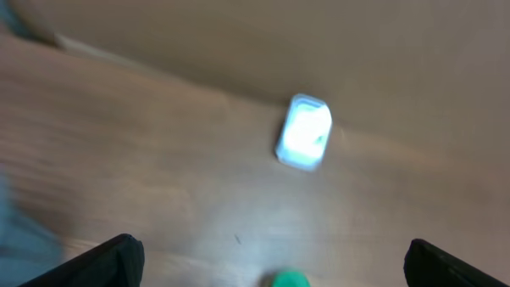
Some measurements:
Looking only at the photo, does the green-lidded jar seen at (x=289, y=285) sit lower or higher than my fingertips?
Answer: lower
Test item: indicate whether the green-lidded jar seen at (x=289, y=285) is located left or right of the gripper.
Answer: right
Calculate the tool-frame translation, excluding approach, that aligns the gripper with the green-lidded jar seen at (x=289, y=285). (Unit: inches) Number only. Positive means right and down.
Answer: 1.1, 12.4
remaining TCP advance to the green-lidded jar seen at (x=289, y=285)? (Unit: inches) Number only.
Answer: 9.2
